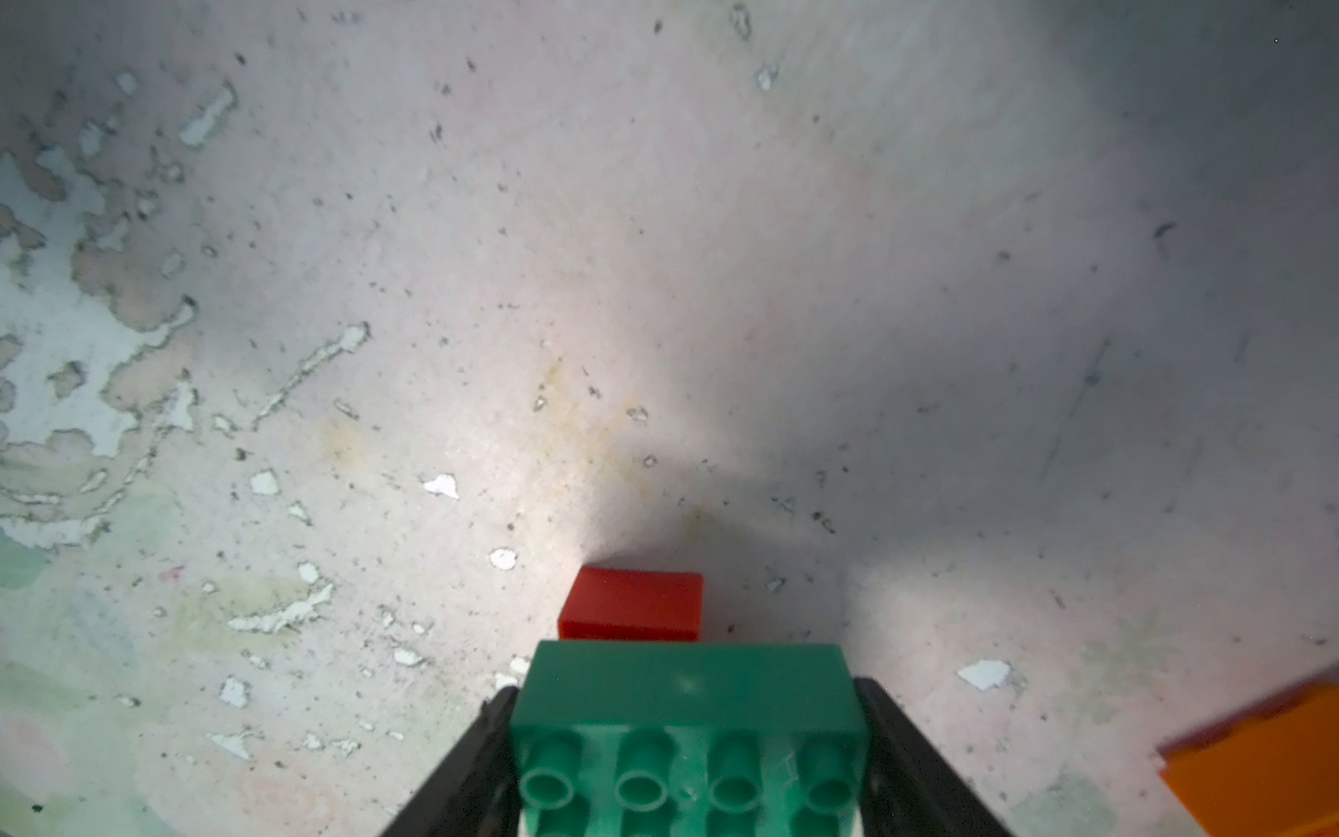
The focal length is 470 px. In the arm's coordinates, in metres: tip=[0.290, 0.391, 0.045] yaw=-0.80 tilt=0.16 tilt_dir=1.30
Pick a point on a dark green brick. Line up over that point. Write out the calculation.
Dark green brick: pixel (681, 681)
Spot straight below the gripper: (678, 699)
Offset right in the image ~ 0.001 m
Offset up in the image ~ 0.012 m
Image right, in the arm's axes = (cos(yaw), sin(yaw)) = (cos(-0.80), sin(-0.80)) = (0.697, -0.717)
Image up, in the arm's axes = (-sin(yaw), cos(yaw)) = (0.717, 0.697)
Move = offset right * image right + offset up * image up = 0.001 * (0.697, -0.717) + 0.012 * (0.717, 0.697) = (0.009, 0.008) m
Target = tip + move = (0.290, 0.391) + (0.009, 0.008) = (0.299, 0.399) m
Distance to move = sqrt(0.009**2 + 0.008**2) = 0.012 m
Lined up to begin with (within 0.02 m)? 0.012 < 0.02, so yes
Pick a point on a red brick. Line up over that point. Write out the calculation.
Red brick: pixel (631, 605)
Spot straight below the gripper: (678, 699)
Offset right in the image ~ -0.013 m
Offset up in the image ~ 0.007 m
Image right, in the arm's axes = (cos(yaw), sin(yaw)) = (cos(-0.80), sin(-0.80)) = (0.697, -0.717)
Image up, in the arm's axes = (-sin(yaw), cos(yaw)) = (0.717, 0.697)
Move = offset right * image right + offset up * image up = -0.013 * (0.697, -0.717) + 0.007 * (0.717, 0.697) = (-0.004, 0.014) m
Target = tip + move = (0.290, 0.391) + (-0.004, 0.014) = (0.286, 0.405) m
Distance to move = sqrt((-0.004)**2 + 0.014**2) = 0.015 m
Lined up to begin with (within 0.02 m)? 0.015 < 0.02, so yes
